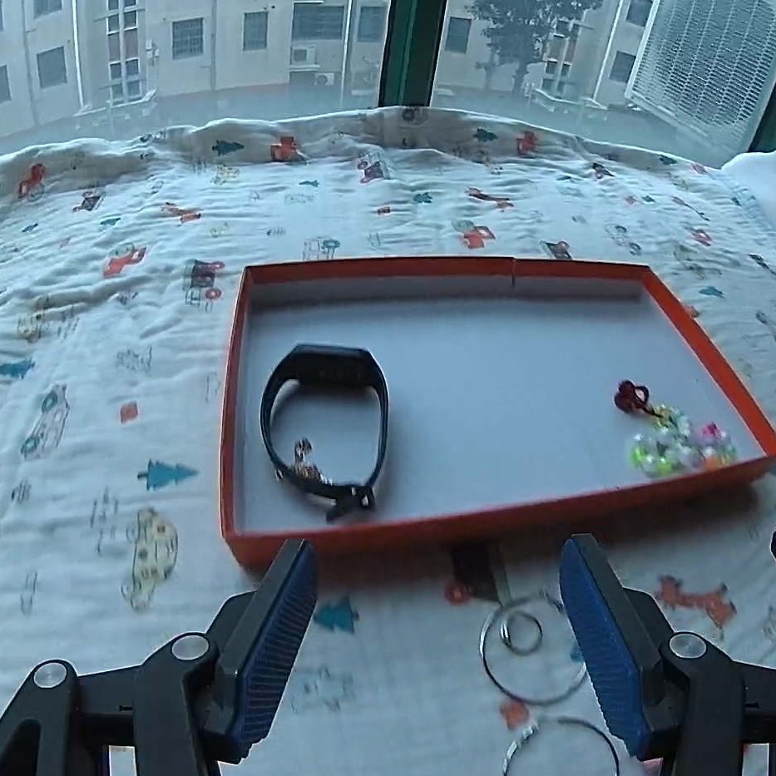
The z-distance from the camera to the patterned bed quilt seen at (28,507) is 19.8 cm.
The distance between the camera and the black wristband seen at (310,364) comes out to 26.4 cm.
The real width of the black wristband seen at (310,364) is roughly 6.5 cm.
